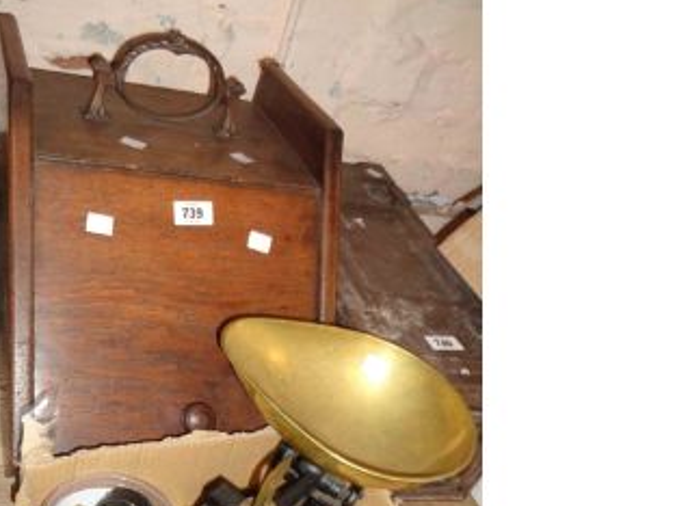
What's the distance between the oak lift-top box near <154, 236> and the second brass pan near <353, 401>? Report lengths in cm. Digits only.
30.4
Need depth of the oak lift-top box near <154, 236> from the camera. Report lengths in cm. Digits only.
111.4
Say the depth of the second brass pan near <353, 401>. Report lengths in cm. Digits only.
96.4
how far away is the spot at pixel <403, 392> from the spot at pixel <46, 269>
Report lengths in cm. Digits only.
39.6
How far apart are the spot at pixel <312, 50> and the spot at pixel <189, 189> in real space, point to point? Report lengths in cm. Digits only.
35.6
